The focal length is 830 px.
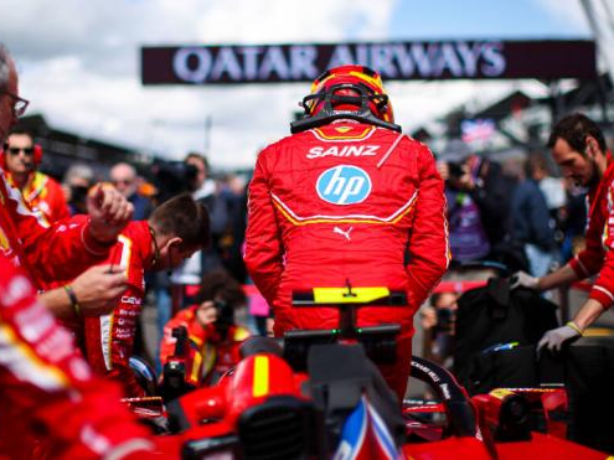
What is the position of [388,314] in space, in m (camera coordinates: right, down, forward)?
(0.28, 0.29, 2.82)

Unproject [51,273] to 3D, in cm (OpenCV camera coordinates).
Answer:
(-89, 15, 292)

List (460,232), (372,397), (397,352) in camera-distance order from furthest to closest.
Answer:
(460,232) → (397,352) → (372,397)

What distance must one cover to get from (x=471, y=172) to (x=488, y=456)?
4.62m

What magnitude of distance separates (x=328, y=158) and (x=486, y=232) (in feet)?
13.8

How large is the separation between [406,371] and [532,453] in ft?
2.06

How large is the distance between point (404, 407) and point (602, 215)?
153 cm

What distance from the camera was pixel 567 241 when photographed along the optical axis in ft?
34.3

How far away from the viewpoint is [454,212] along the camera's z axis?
7125mm

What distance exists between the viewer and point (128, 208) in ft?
8.87

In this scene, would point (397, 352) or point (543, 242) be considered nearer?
point (397, 352)

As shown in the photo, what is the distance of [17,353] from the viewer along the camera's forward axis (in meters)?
1.73

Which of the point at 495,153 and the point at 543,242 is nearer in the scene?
the point at 543,242

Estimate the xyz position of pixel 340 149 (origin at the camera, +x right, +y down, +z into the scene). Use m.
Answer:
(0.13, -0.30, 3.11)

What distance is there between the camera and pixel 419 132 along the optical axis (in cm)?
1029

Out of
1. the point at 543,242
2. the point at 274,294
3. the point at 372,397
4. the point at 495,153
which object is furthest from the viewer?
the point at 495,153

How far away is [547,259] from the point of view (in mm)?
8893

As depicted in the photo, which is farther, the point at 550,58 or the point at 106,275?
the point at 550,58

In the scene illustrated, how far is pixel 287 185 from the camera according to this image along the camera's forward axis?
309 cm

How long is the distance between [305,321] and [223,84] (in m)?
12.0

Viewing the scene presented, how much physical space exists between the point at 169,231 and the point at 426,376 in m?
1.53

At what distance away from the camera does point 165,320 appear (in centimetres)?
863

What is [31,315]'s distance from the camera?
176 centimetres
